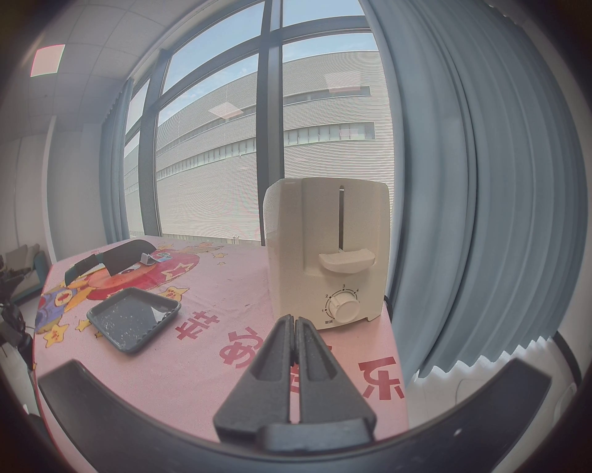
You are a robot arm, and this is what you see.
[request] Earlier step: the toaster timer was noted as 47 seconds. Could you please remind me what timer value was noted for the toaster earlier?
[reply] The noted timer value was 47 seconds.
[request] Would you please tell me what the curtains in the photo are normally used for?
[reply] Curtains are normally used to block light and give privacy at a window.
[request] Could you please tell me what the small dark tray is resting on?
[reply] The small dark tray is on a table covered with a pink patterned tablecloth.
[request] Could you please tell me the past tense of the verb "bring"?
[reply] Brought
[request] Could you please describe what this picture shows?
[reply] A black gripper points toward a cream toaster and a dark tray on a pink-covered table, in front of a large window with blue curtains.
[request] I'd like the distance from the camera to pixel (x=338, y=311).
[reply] 0.128 m.
